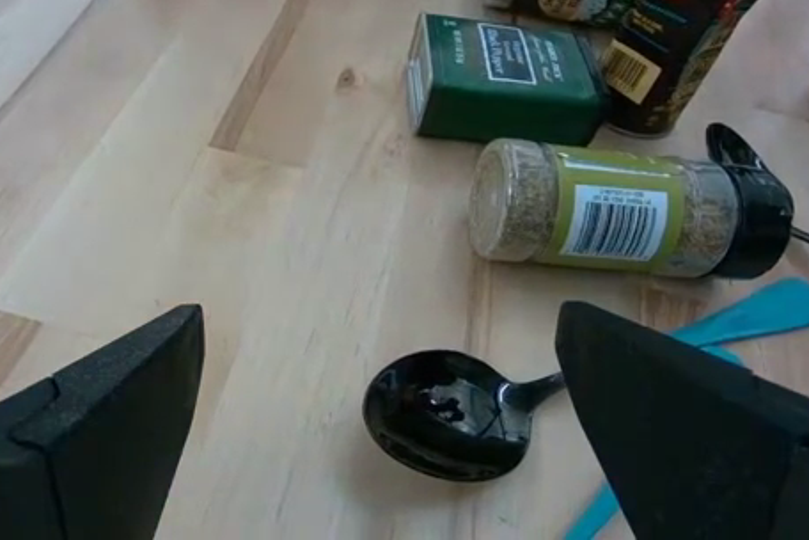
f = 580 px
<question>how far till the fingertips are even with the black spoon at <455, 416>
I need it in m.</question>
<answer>0.036 m</answer>
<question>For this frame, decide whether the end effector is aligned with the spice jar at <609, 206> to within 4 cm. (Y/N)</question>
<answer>N</answer>
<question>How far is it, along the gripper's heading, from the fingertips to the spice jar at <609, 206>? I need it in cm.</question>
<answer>8.9 cm</answer>
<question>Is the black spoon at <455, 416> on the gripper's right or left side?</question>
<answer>Right</answer>
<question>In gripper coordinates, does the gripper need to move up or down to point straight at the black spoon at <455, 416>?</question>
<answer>Down</answer>
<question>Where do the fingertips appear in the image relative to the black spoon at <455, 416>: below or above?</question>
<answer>Above</answer>
